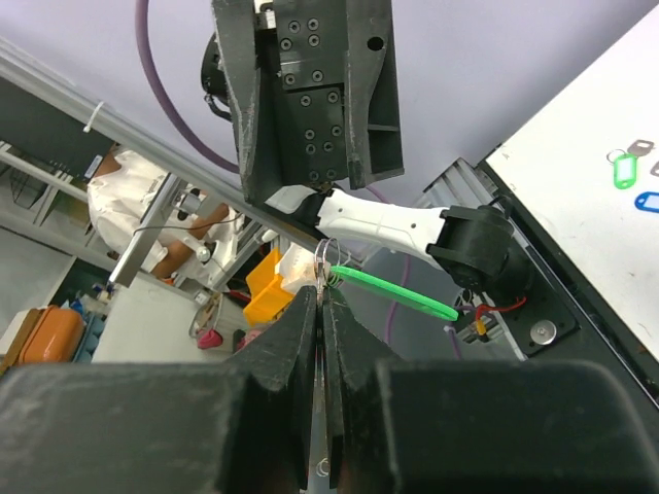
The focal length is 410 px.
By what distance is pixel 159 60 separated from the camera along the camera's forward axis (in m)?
0.578

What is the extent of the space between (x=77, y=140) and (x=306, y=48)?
684mm

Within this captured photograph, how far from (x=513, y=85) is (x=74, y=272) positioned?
3001mm

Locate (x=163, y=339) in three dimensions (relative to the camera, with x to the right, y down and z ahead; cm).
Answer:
(-103.4, 58.9, 254.2)

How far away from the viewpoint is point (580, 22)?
2.005ft

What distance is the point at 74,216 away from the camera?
2647mm

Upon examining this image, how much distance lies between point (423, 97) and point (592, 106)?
0.792 feet

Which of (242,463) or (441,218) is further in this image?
(441,218)

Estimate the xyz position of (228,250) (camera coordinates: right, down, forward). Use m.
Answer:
(-0.347, 0.018, 1.420)

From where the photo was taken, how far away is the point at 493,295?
1.662ft

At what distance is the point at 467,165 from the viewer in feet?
2.367

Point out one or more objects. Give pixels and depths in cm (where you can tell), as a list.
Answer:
- green tag (396,291)
- blue tag (649,201): 44.7 cm
- metal ring (322,252)

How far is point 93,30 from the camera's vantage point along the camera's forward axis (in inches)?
21.33

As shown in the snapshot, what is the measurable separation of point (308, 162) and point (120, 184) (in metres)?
1.214

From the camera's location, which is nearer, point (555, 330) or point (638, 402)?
point (638, 402)

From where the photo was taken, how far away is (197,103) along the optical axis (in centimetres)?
62.2

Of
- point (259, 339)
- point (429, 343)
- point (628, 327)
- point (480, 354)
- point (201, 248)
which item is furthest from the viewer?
point (201, 248)

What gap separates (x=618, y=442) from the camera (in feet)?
0.100
